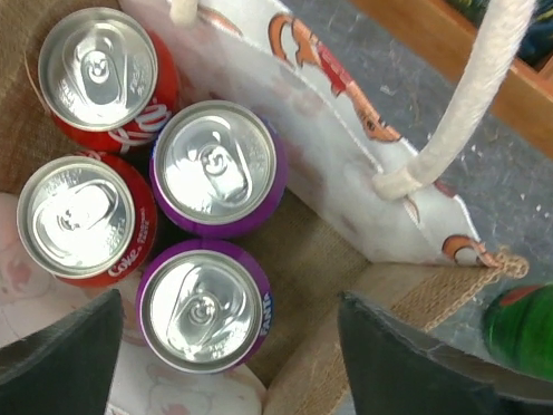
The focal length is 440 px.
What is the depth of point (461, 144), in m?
0.126
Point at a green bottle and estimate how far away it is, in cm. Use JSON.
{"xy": [535, 326], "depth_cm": 24.1}
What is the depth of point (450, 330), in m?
0.300
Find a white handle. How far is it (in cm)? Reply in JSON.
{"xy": [507, 17], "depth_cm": 9.6}
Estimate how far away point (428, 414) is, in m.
0.082
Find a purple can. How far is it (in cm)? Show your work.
Pixel: (205, 301)
Endpoints: (137, 306), (272, 306)
Span in the image = 272 − 137 = 135 px
True span ≈ 6.1 cm
Distance from the camera = focal length × true span ÷ span in the image = 440 × 6.1 ÷ 135 = 19.9 cm
